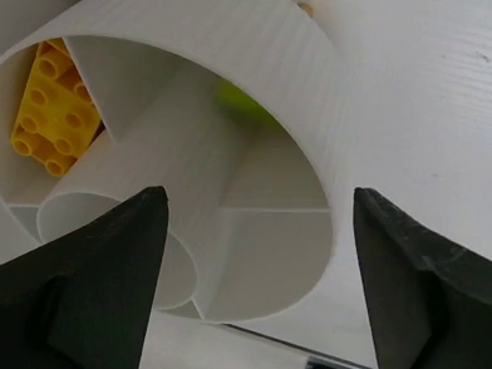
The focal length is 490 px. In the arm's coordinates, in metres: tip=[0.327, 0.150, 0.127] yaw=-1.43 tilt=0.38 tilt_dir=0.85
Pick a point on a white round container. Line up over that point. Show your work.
White round container: at (247, 48)
Going straight down, the gripper lands at: (321, 49)
Gap right in the image: about -0.014 m
Gap up in the image: about 0.029 m
Image right, in the arm's axes = (cos(yaw), sin(yaw)) = (cos(-1.43), sin(-1.43)) = (0.140, -0.990)
Image up, in the arm's axes = (-sin(yaw), cos(yaw)) = (0.990, 0.140)
Move = gap right * image right + gap up * image up = -0.014 * (0.140, -0.990) + 0.029 * (0.990, 0.140) = (0.027, 0.018) m
Goal = tip + move = (0.327, 0.150) + (0.027, 0.018) = (0.354, 0.168) m
Length of the move = sqrt(0.027^2 + 0.018^2) = 0.032 m
Lined up before the move (within 0.02 m)? 0.032 >= 0.02, so no
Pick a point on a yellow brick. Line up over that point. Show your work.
Yellow brick: at (53, 104)
Going straight down, the gripper lands at: (321, 49)
Gap right in the image: about -0.092 m
Gap up in the image: about 0.003 m
Image right, in the arm's axes = (cos(yaw), sin(yaw)) = (cos(-1.43), sin(-1.43)) = (0.140, -0.990)
Image up, in the arm's axes = (-sin(yaw), cos(yaw)) = (0.990, 0.140)
Move = gap right * image right + gap up * image up = -0.092 * (0.140, -0.990) + 0.003 * (0.990, 0.140) = (-0.010, 0.091) m
Goal = tip + move = (0.327, 0.150) + (-0.010, 0.091) = (0.317, 0.241) m
Length of the move = sqrt((-0.010)^2 + 0.091^2) = 0.092 m
Lined up before the move (within 0.02 m)? 0.092 >= 0.02, so no
